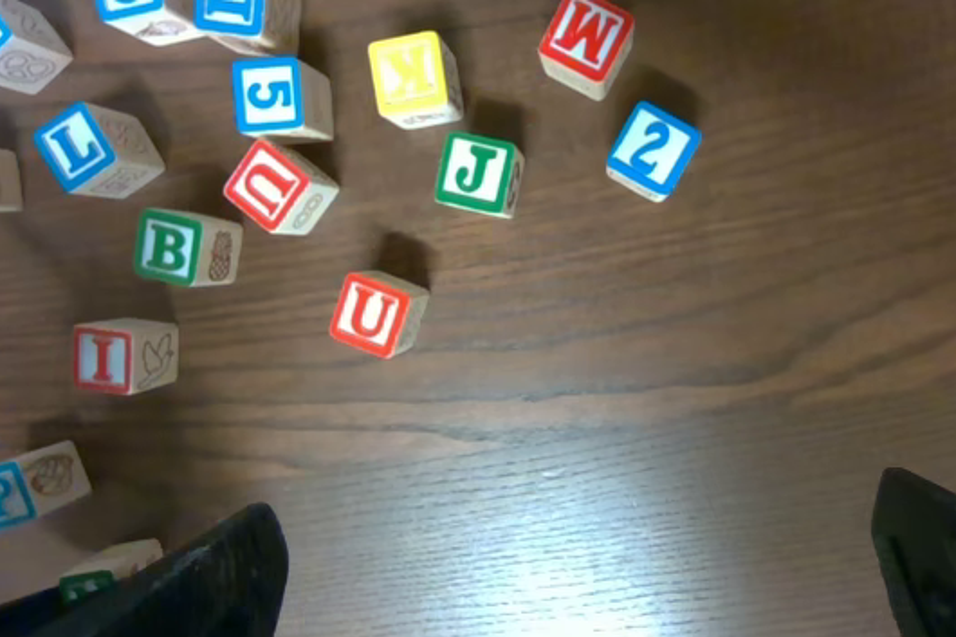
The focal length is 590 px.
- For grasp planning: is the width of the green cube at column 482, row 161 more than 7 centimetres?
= No.
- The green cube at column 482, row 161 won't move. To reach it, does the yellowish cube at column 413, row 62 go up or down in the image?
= down
